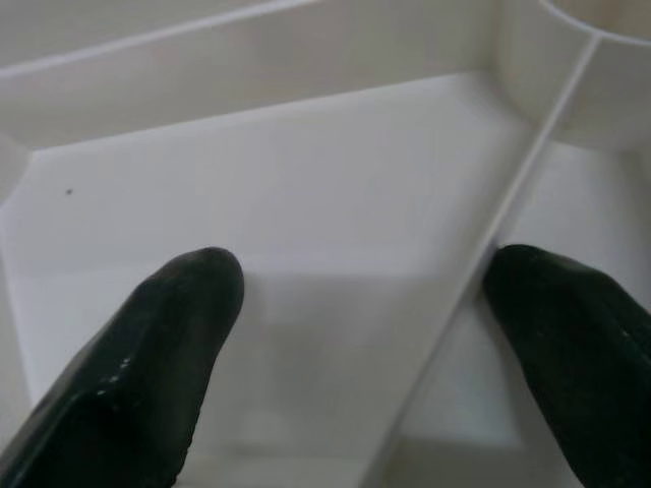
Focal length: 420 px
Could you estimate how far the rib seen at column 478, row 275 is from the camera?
99 mm
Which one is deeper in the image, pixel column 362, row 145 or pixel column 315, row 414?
Pixel column 362, row 145
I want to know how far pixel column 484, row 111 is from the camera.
114 mm
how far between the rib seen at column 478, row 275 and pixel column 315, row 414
51 mm
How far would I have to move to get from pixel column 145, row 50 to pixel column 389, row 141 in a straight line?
84 mm
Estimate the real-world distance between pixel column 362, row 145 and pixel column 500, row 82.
43 mm
